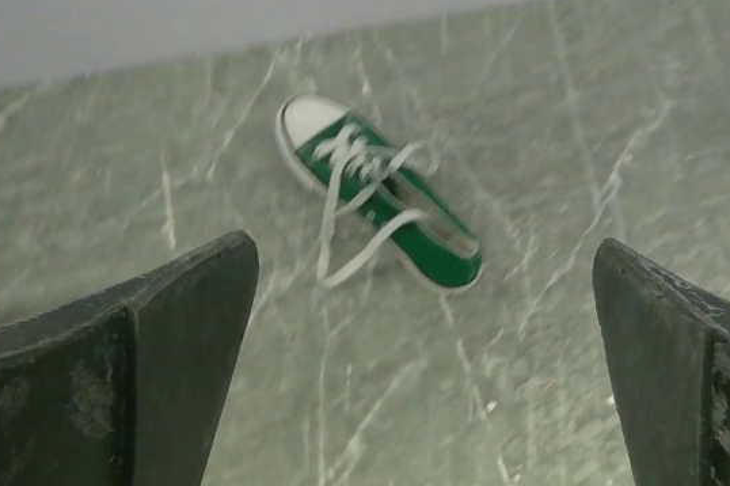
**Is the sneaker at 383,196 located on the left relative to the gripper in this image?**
Yes

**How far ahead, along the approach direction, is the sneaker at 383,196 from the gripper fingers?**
9.8 in

